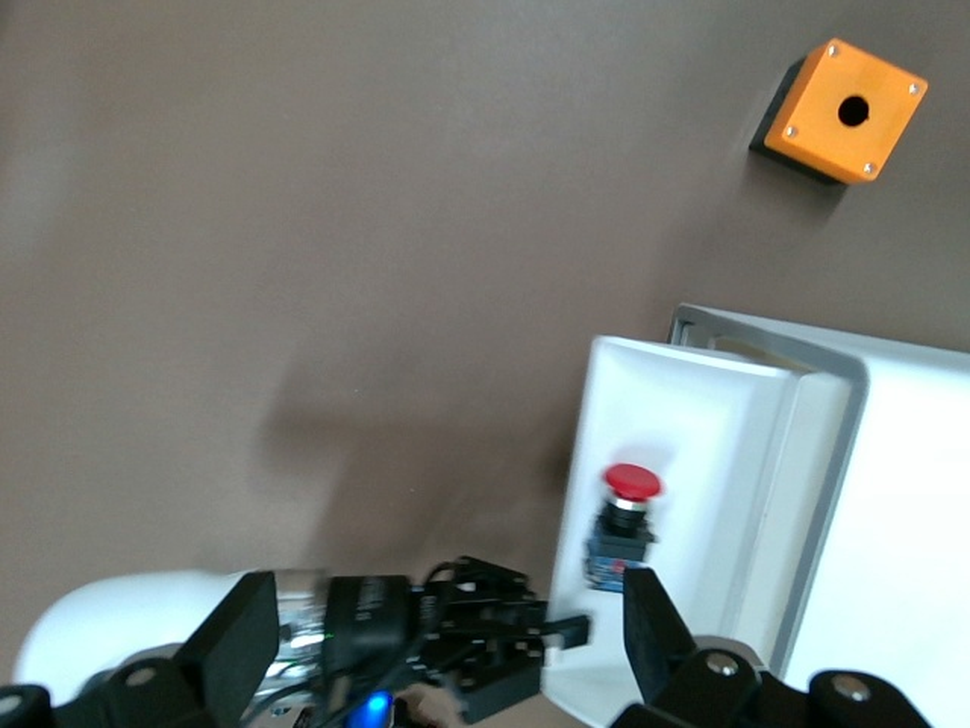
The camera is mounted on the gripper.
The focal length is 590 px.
How far should you strafe to line up with the drawer seen at (682, 440)? (Unit: mm) No need to be exact. Count right as positive.
136

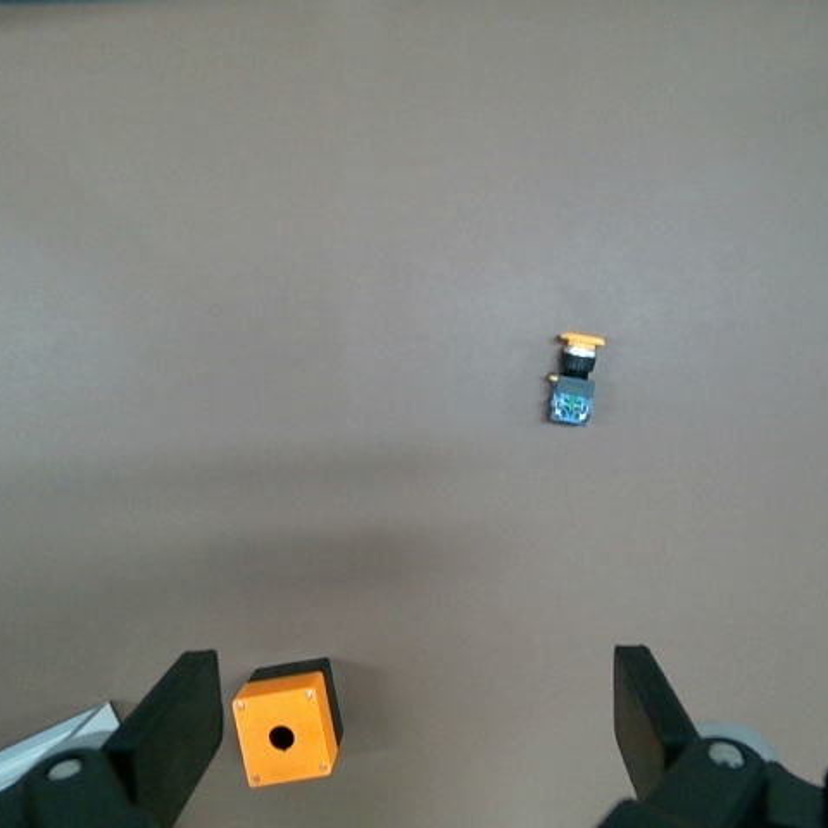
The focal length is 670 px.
How far should you strafe to line up with the yellow-orange-capped button seen at (575, 380)? (Unit: mm) No need to be exact. Positive means right.
111

